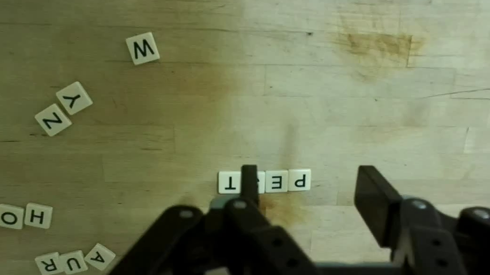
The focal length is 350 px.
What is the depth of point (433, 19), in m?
0.257
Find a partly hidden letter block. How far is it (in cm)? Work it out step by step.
Location: (73, 97)
Edge pixels: (63, 105), (85, 91)
Span in pixels = √((85 - 63)² + (105 - 91)²) = 26 px
Physical span ≈ 1.9 cm
Depth = focal length × physical span / span in pixels = 350 × 1.9 / 26 = 25.6 cm
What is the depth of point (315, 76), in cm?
26.3
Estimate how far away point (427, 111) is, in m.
0.278
